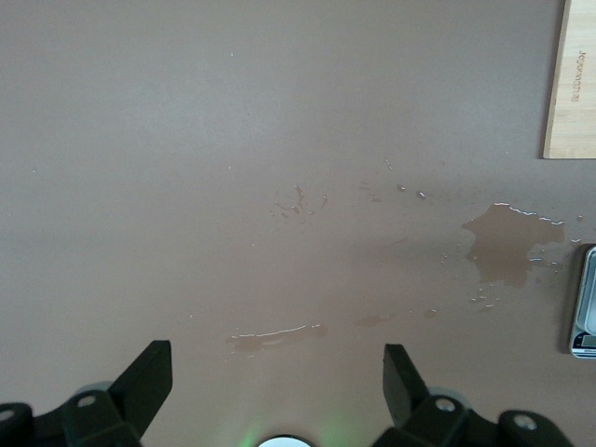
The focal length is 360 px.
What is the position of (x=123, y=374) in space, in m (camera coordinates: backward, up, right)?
(-0.120, -0.049, -0.060)

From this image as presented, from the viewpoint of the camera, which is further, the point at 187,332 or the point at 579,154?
the point at 187,332

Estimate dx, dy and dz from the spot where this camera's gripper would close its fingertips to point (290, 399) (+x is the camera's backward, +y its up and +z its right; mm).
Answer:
(-531, -270, -11)

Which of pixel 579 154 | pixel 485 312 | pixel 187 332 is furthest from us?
pixel 187 332

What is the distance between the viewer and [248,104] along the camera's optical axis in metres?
0.577

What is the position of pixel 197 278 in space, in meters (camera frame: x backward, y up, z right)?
(-0.650, -0.093, -0.186)

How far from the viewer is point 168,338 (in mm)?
681

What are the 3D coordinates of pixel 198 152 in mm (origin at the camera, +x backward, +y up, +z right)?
(-599, 125, -170)

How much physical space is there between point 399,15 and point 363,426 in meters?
0.727

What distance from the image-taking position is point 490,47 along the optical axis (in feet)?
1.768

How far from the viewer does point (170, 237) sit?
0.635 meters

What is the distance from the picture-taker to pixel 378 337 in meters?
0.656

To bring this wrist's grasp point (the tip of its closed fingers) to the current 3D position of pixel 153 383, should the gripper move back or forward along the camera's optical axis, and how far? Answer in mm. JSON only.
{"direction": "back", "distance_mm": 32}

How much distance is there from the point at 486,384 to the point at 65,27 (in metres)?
0.945

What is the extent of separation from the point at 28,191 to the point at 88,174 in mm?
117

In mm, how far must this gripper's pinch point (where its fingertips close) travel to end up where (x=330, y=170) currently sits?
460

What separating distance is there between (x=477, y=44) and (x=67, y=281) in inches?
31.69

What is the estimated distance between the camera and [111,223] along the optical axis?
635 millimetres

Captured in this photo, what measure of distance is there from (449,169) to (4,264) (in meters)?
0.812

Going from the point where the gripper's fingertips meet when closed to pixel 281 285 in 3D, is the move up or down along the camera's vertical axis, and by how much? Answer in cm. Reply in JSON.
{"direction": "down", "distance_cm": 4.1}

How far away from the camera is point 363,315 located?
648 mm

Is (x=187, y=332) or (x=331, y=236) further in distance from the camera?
(x=187, y=332)

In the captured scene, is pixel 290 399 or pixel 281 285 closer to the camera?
pixel 281 285

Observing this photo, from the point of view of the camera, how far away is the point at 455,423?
9.6 cm

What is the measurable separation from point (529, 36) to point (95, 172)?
0.724 m

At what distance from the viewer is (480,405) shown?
67.6 cm

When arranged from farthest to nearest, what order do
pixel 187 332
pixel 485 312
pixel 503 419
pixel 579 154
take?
pixel 187 332 > pixel 485 312 > pixel 579 154 > pixel 503 419
